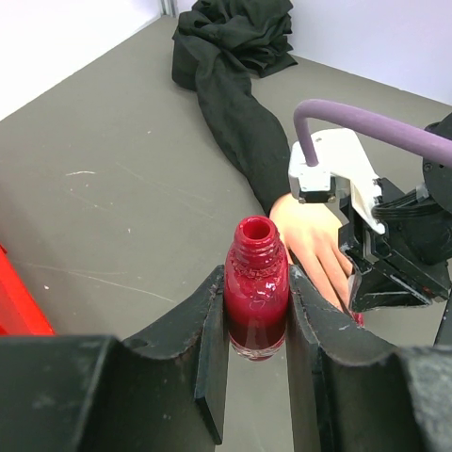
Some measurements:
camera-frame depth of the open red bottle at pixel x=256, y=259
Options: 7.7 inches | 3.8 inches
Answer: 3.8 inches
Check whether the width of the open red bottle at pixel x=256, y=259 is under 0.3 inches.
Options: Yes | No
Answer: No
